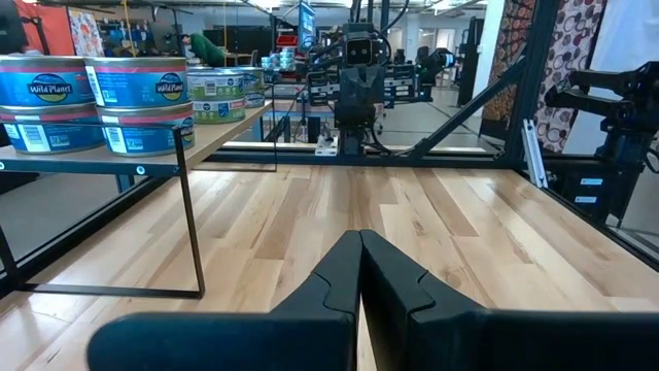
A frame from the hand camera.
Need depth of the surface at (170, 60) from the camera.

30.1 cm

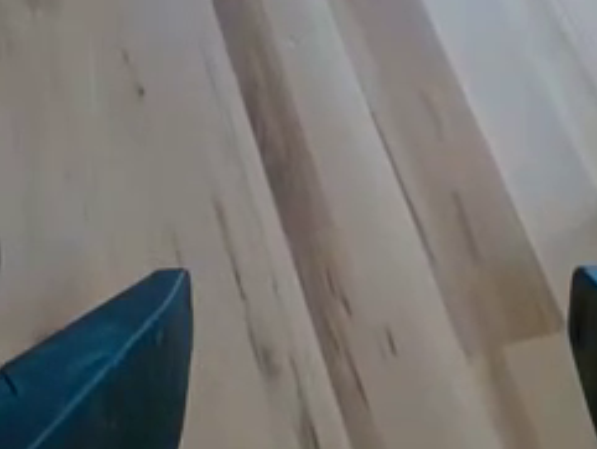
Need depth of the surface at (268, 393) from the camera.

19.6 cm

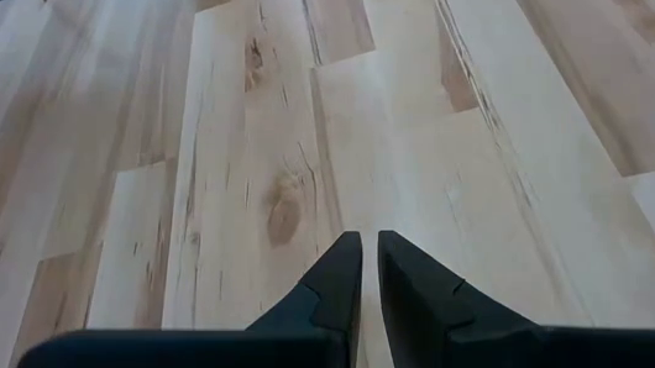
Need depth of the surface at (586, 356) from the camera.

3.5 cm

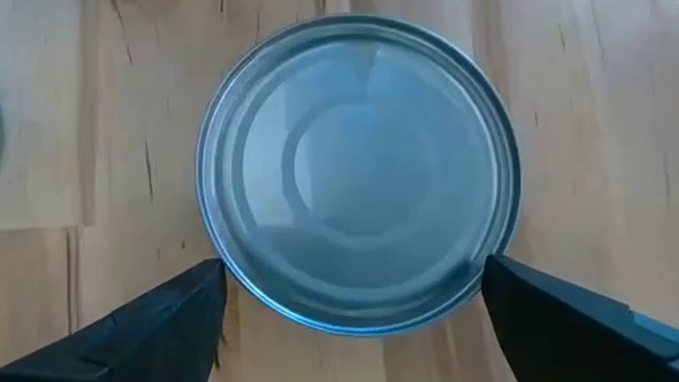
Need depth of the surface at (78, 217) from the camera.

13.4 cm

